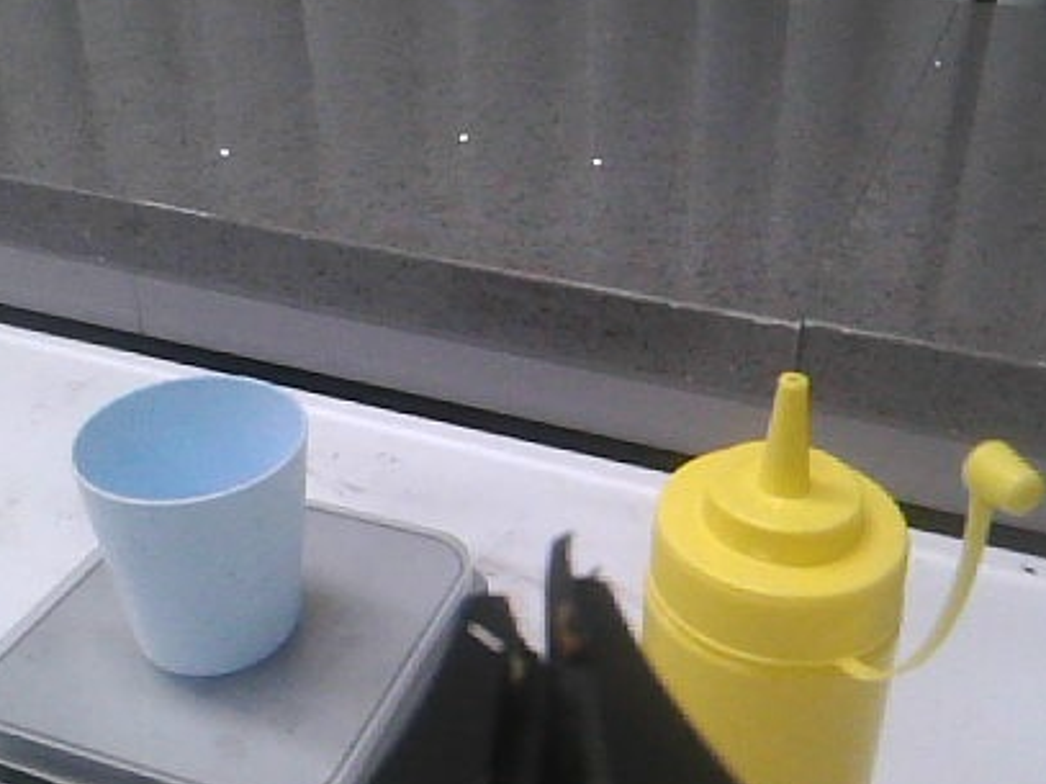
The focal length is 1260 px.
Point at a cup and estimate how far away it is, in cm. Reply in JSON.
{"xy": [191, 466], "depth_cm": 43.4}
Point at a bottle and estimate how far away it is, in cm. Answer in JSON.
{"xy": [777, 561], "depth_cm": 29.2}
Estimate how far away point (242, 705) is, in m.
0.420
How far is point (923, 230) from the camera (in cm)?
62.7
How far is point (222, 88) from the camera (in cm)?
81.7
